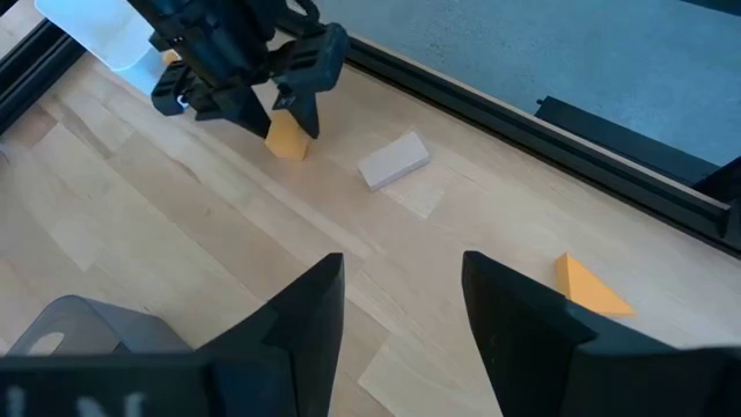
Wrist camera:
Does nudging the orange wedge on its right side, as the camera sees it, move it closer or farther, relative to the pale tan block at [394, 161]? closer
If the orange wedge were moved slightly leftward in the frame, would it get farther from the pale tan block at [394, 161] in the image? no
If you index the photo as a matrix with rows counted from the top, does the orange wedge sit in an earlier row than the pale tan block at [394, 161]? no
